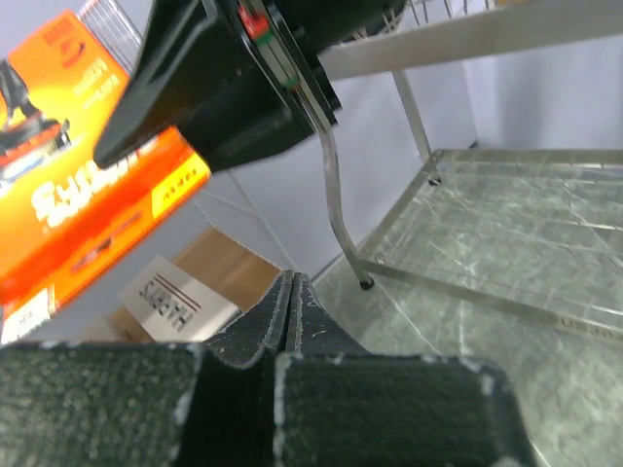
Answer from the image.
What distance separates the surface at (103, 197) from the camera? [inches] Answer in JSON. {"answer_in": 5.9}
What distance separates the surface at (556, 114) from the camera? [inches] Answer in JSON. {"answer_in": 24.0}
What distance separates the surface at (109, 125) from the camera? [inches] Answer in JSON. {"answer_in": 6.2}
What distance separates the surface at (369, 39) from the camera? [inches] Answer in JSON. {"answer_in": 12.4}
